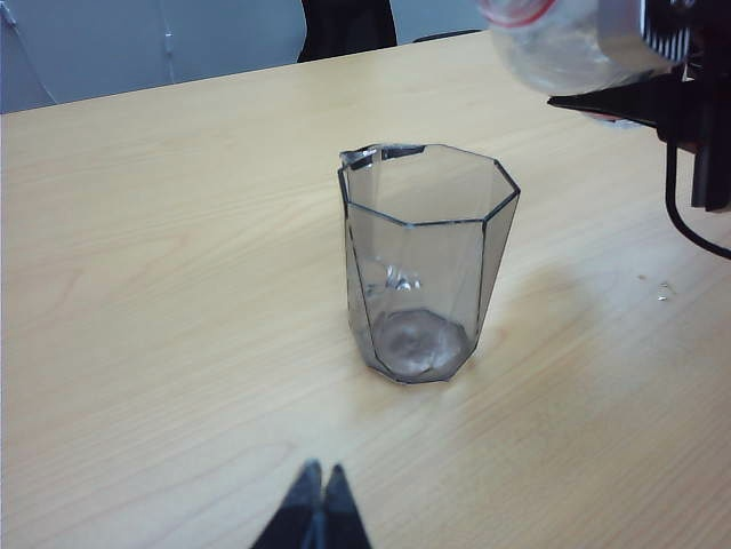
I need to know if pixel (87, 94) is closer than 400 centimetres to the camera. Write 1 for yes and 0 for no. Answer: 1
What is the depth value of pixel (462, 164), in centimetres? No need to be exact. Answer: 26 centimetres
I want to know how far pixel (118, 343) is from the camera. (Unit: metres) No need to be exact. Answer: 0.29 metres
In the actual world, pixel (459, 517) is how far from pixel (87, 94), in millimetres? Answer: 1837 millimetres
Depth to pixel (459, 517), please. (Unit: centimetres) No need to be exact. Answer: 21 centimetres
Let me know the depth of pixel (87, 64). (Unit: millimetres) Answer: 1602 millimetres
